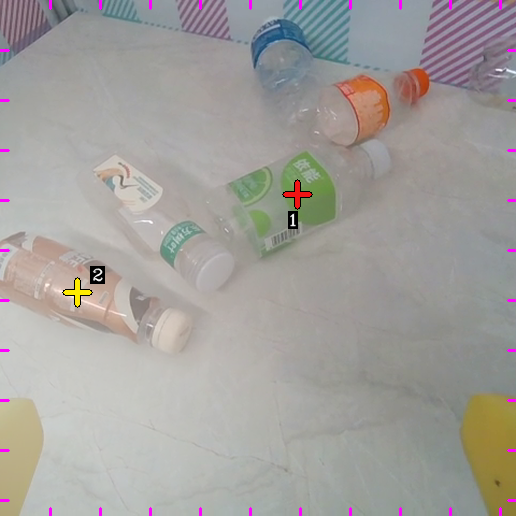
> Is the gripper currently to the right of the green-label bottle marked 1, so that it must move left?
no
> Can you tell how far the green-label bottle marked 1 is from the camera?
0.328 m
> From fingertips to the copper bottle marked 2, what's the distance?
0.251 m
